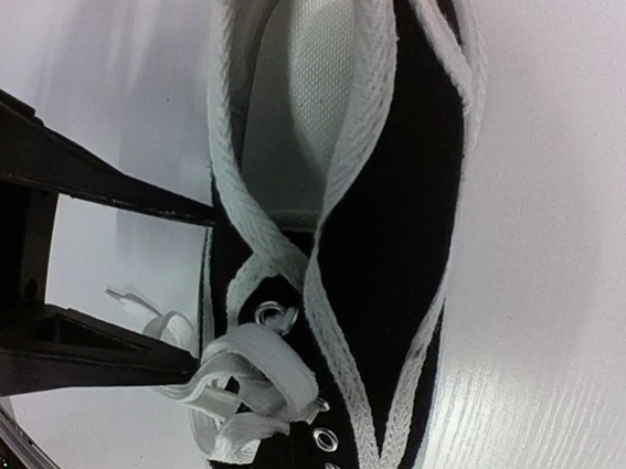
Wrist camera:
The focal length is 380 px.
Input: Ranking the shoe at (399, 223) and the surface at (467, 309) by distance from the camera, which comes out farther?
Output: The surface at (467, 309)
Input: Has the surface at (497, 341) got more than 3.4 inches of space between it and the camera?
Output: Yes
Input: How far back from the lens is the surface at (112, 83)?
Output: 7.7 inches
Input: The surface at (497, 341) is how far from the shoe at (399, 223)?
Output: 3.2 inches
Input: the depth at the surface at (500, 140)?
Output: 4.6 inches
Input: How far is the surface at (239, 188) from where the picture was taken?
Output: 3.3 inches
